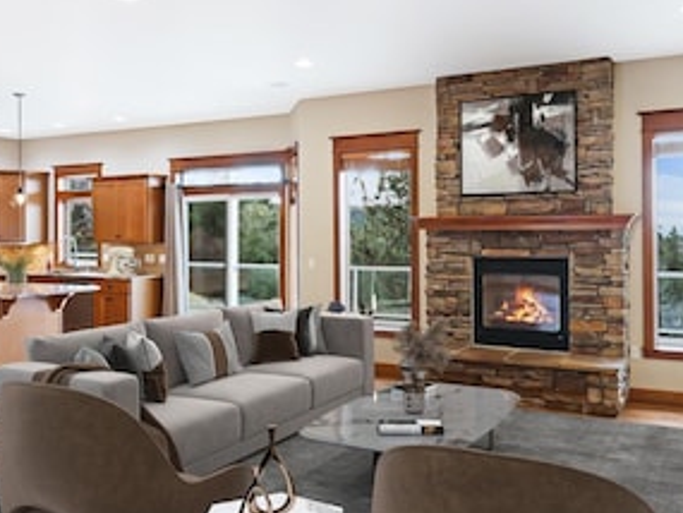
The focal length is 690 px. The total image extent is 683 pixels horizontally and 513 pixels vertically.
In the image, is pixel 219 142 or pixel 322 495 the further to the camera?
pixel 219 142

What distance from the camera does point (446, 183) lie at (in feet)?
20.8

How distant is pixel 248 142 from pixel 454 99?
10.2 feet

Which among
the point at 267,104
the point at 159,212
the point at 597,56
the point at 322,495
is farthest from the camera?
the point at 159,212

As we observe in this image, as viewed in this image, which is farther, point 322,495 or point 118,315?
point 118,315

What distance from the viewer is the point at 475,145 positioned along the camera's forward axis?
612cm

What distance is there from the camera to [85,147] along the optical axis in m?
9.78

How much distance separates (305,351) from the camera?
5.37 meters

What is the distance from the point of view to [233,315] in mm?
5296

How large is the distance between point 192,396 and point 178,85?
3524mm

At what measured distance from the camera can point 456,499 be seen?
58.5 inches

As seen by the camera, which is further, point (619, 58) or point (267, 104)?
point (267, 104)

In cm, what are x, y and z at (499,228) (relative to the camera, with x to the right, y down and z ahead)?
(141, -25, 596)

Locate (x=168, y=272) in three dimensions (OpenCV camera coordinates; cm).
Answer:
(-215, 18, 889)

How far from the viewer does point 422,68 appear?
591 cm

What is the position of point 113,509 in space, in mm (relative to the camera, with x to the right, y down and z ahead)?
(-696, 779, 2219)

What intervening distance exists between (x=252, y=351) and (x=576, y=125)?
3.22 metres

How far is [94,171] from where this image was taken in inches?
382

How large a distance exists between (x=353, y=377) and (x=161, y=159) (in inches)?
201

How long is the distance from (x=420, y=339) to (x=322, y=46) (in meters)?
2.46

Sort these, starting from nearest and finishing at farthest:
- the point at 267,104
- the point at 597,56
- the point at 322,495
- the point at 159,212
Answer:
the point at 322,495 → the point at 597,56 → the point at 267,104 → the point at 159,212

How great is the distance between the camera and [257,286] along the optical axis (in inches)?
340

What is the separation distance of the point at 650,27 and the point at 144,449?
4310 millimetres
